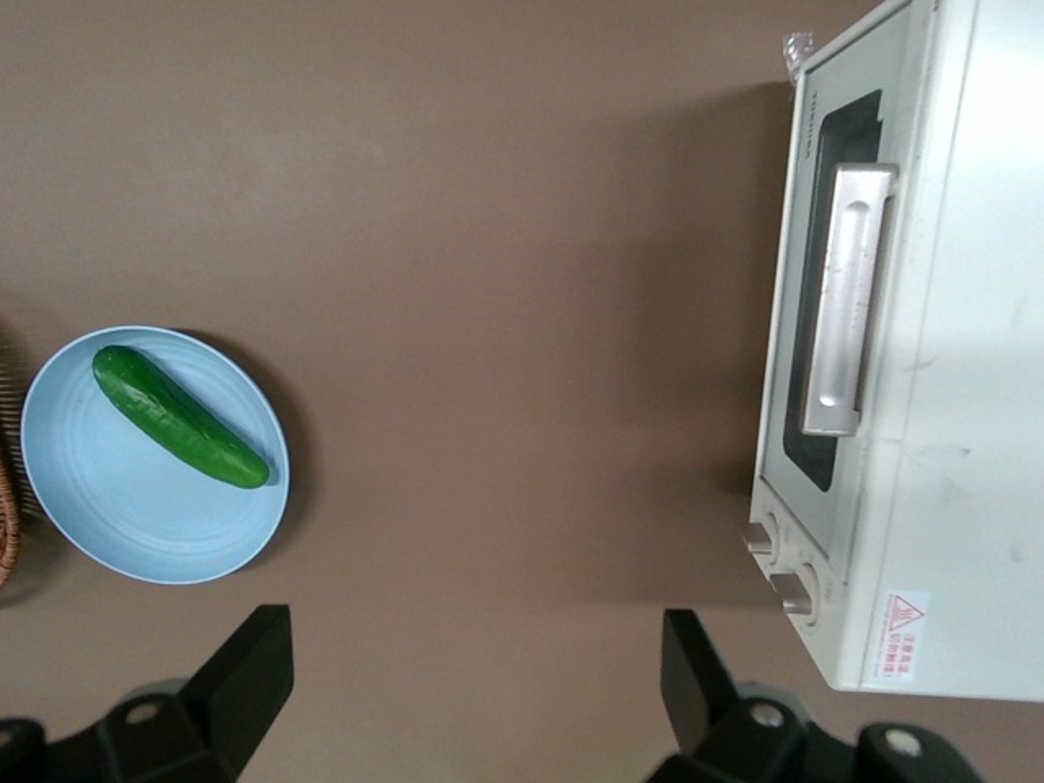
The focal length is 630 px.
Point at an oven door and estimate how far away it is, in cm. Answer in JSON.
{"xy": [824, 302], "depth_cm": 30.3}
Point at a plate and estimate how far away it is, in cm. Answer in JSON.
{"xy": [97, 506], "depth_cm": 52.7}
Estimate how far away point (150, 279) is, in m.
0.50
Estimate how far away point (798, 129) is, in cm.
43.0
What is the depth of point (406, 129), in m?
0.47
